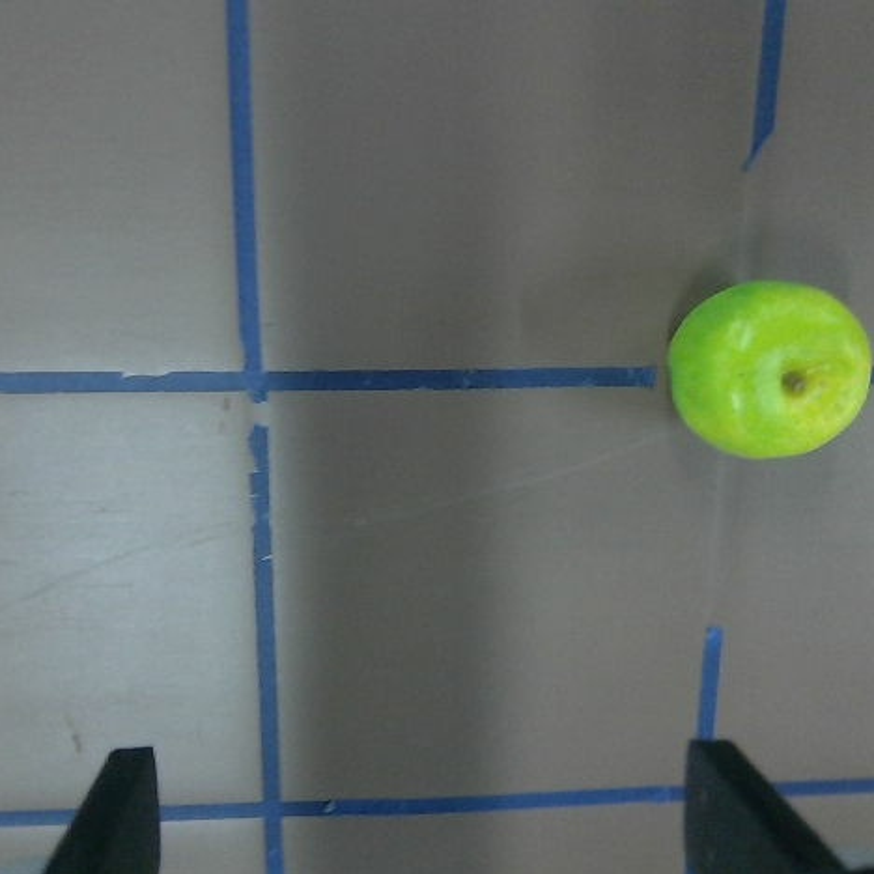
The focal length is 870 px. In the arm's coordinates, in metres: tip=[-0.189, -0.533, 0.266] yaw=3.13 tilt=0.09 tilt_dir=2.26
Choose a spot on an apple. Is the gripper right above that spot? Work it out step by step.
Apple: at (768, 359)
Going straight down, the gripper lands at: (345, 467)
Error right in the picture ≈ 0.178 m
Error up in the picture ≈ 0.054 m
Picture right, in the arm's axes = (cos(yaw), sin(yaw)) = (cos(3.13), sin(3.13)) = (-1.000, 0.012)
Picture up, in the arm's axes = (-sin(yaw), cos(yaw)) = (-0.012, -1.000)
Move = error right · picture right + error up · picture up = 0.178 · (-1.000, 0.012) + 0.054 · (-0.012, -1.000) = (-0.179, -0.052) m
Target = tip + move = (-0.189, -0.533) + (-0.179, -0.052) = (-0.368, -0.585) m
Distance to move = √((-0.179)² + (-0.052)²) = 0.186 m
Lined up (within 0.02 m)? 0.186 ≥ 0.02, so no
